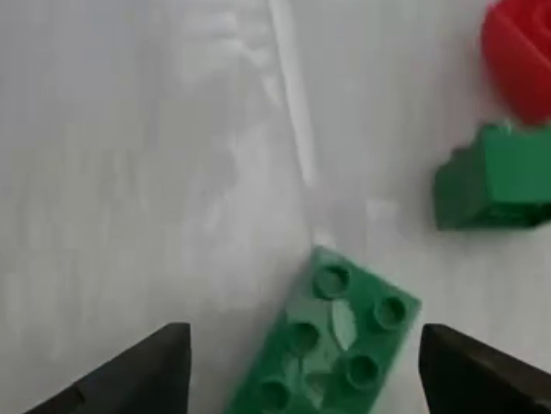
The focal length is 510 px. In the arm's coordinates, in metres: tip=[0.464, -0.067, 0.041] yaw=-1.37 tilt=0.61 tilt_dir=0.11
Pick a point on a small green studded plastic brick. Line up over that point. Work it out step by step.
Small green studded plastic brick: at (311, 383)
Going straight down, the gripper lands at: (297, 348)
Error right in the image ≈ 0.003 m
Error up in the image ≈ -0.009 m
Image right, in the arm's axes = (cos(yaw), sin(yaw)) = (cos(-1.37), sin(-1.37)) = (0.199, -0.980)
Image up, in the arm's axes = (-sin(yaw), cos(yaw)) = (0.980, 0.199)
Move = error right * image right + error up * image up = 0.003 * (0.199, -0.980) + (-0.009) * (0.980, 0.199) = (-0.008, -0.005) m
Goal = tip + move = (0.464, -0.067) + (-0.008, -0.005) = (0.456, -0.072) m
Distance to move = sqrt((-0.008)^2 + (-0.005)^2) = 0.009 m
Lined up before the move (within 0.02 m)? 0.009 < 0.02, so yes
